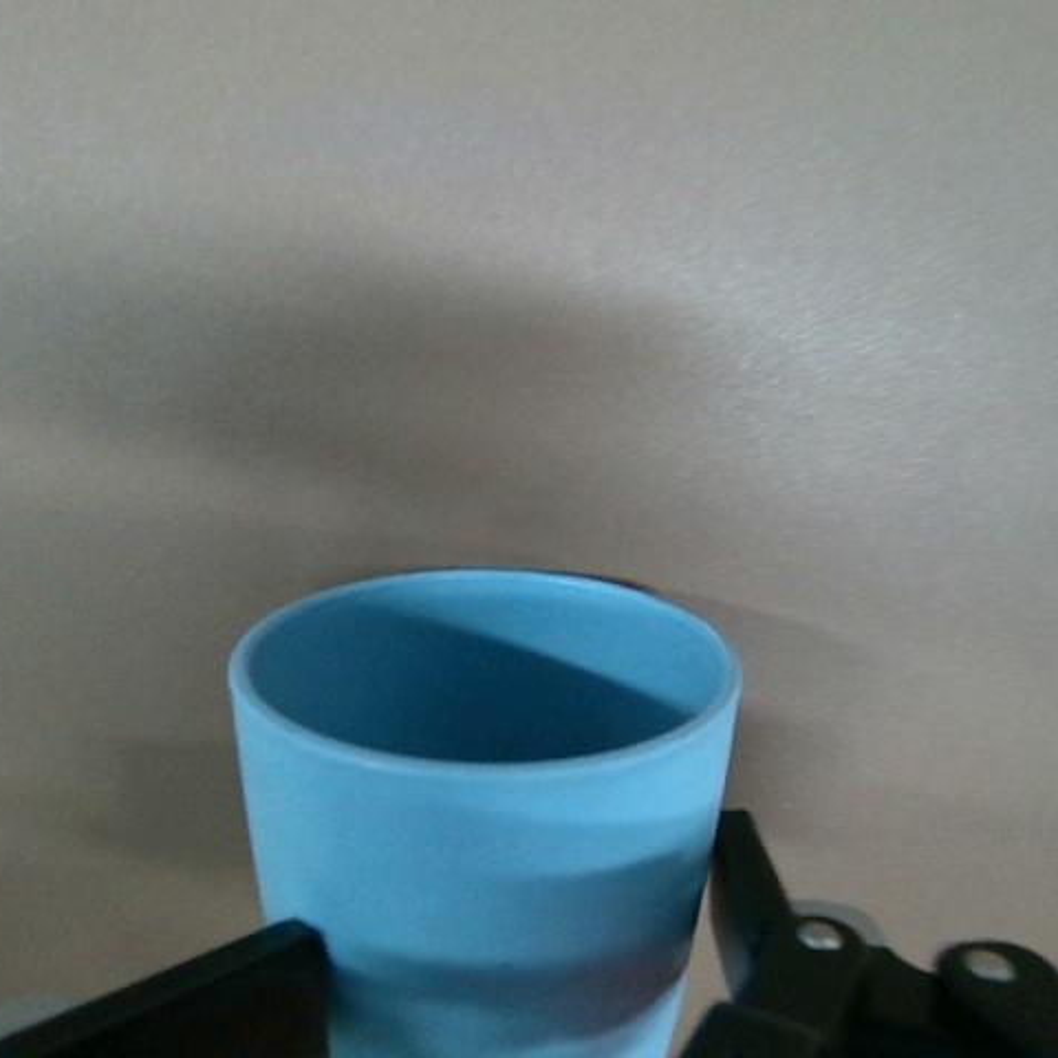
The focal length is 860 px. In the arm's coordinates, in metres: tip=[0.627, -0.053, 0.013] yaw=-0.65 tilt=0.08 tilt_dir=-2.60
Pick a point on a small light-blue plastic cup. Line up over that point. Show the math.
Small light-blue plastic cup: at (519, 915)
Going straight down, the gripper lands at: (515, 842)
Gap right in the image ≈ 0.004 m
Gap up in the image ≈ 0.016 m (measured in the arm's xy plane; from this camera angle, the point appears below the landing spot)
Image right, in the arm's axes = (cos(yaw), sin(yaw)) = (cos(-0.65), sin(-0.65)) = (0.796, -0.605)
Image up, in the arm's axes = (-sin(yaw), cos(yaw)) = (0.605, 0.796)
Move = gap right · image right + gap up · image up = 0.004 · (0.796, -0.605) + 0.016 · (0.605, 0.796) = (0.013, 0.010) m
Target = tip + move = (0.627, -0.053) + (0.013, 0.010) = (0.640, -0.043) m
Distance to move = √(0.013² + 0.010²) = 0.016 m
Lined up already (within 0.02 m)? 0.016 < 0.02, so yes
